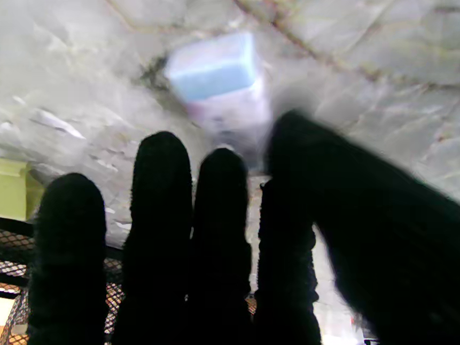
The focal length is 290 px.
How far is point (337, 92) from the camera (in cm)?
8.3
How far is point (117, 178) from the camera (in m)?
0.137
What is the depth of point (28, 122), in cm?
10.6
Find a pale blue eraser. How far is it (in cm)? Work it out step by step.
Position in the image: (211, 70)
Edge pixels: (169, 79), (256, 55)
Size in pixels = sqrt((256 - 169)**2 + (79 - 55)**2) = 90 px
Real size ~ 2.4 cm
Depth = focal length * real size / size in pixels = 290 * 2.4 / 90 = 7.7 cm
